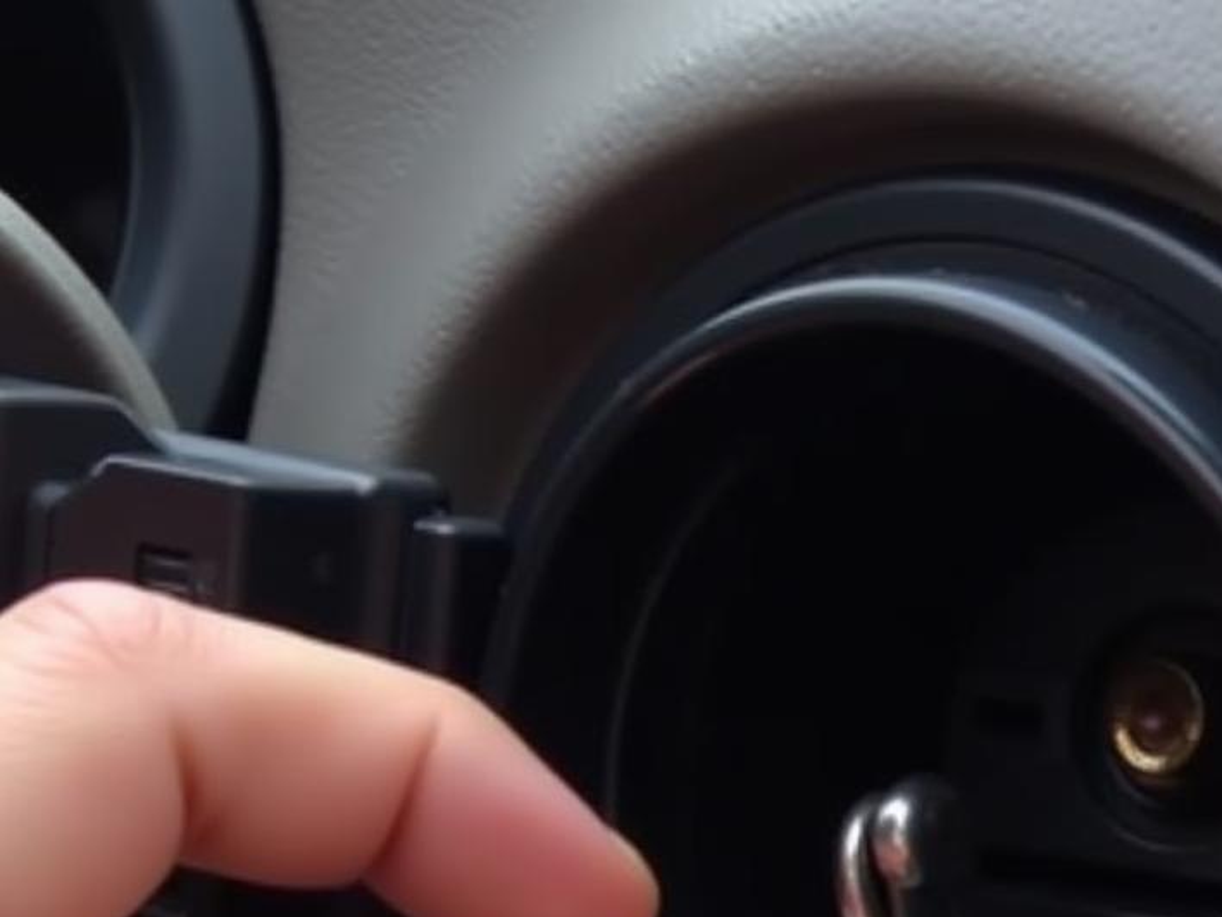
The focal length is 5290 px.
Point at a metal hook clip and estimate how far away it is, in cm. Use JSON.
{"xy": [907, 910], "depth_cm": 49.4}
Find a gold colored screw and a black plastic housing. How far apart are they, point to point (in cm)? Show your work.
Gold colored screw: pixel (1155, 721), depth ≈ 51.3 cm
Black plastic housing: pixel (974, 631), depth ≈ 53.3 cm
Gap in the image plane ≈ 2.0 cm
Depth gap = 53.3 − 51.3 = 2.0 cm
Total distance = √(gap in the image plane² + depth gap²) = √(2.0² + 2.0²) = 2.8 cm
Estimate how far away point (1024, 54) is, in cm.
46.9
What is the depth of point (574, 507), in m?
0.51
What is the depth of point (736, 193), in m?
0.50
